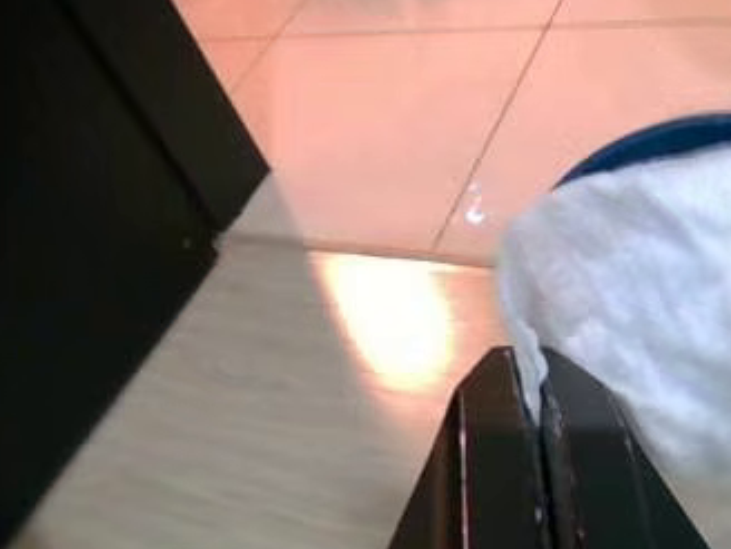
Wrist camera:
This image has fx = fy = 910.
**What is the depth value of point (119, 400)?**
1.195 m

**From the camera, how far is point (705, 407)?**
0.111 m

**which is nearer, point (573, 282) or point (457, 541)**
point (457, 541)

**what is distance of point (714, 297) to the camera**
0.110 m

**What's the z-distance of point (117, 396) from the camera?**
1.208 m

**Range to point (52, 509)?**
1.108 m

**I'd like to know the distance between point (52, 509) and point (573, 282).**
1.100 m

